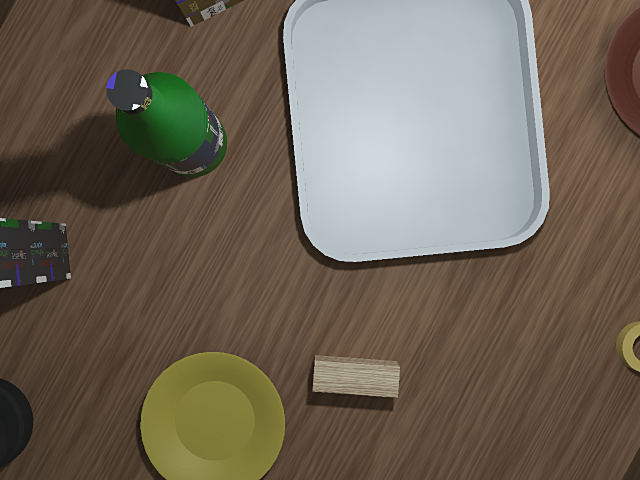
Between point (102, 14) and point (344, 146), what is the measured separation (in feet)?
0.999

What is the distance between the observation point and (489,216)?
0.878m

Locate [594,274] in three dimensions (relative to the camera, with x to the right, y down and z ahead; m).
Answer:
(0.302, 0.038, 0.880)

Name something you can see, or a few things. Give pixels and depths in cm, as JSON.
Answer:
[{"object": "bottle", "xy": [167, 122], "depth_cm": 65.3}, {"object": "plate", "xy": [212, 420], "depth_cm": 87.5}]

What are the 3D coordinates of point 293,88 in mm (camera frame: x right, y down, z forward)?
(-28, -160, 846)

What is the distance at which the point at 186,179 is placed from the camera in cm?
88.1

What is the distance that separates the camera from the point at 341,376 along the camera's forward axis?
2.745ft

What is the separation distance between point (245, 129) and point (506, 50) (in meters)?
0.300

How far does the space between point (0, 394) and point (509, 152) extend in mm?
605

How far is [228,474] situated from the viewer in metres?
0.867

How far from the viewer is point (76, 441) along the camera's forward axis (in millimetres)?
879

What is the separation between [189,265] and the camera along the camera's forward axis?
2.888ft

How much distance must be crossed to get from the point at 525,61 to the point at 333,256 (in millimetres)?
295

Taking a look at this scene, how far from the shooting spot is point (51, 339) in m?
0.880

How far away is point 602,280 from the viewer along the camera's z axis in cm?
88.0
